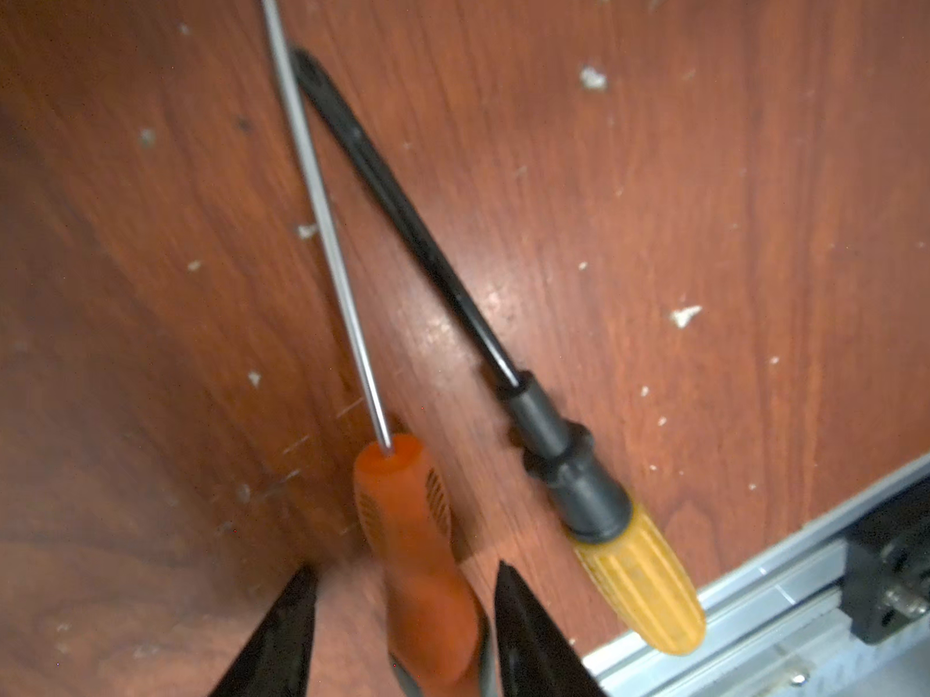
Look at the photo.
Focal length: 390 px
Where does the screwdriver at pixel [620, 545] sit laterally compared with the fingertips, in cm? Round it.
Right: 5 cm
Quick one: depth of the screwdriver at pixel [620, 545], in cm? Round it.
10 cm
